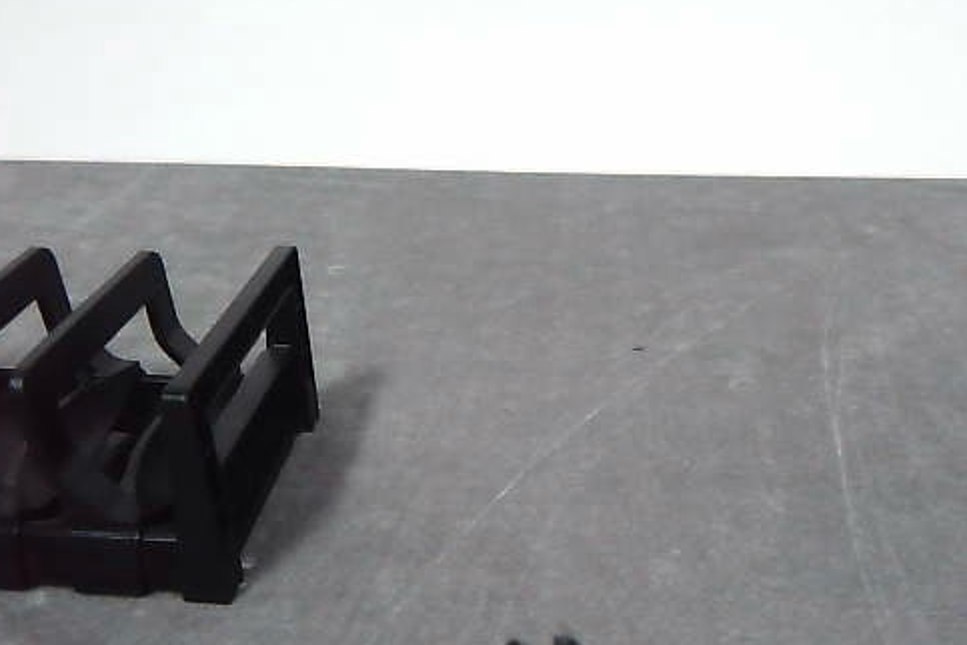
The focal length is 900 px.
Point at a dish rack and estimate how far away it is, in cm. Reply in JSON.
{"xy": [103, 427], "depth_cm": 34.0}
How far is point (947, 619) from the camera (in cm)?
29.6
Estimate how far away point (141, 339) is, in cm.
44.5
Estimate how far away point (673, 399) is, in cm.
41.1
